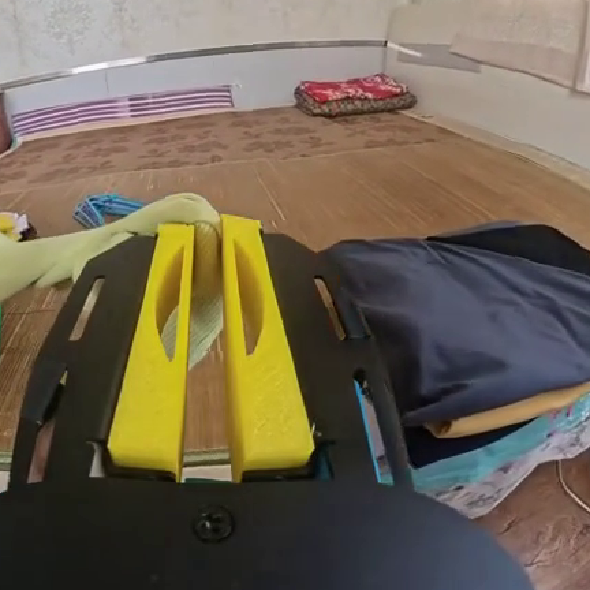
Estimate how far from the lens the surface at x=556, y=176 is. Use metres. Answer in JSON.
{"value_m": 1.156}

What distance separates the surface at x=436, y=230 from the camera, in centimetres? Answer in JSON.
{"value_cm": 87.5}

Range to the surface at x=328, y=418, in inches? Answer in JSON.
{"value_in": 2.9}

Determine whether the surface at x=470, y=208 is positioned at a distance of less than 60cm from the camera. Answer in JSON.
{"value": false}

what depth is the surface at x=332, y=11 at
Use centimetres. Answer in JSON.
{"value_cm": 203.4}

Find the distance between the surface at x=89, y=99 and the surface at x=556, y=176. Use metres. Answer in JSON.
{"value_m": 2.458}

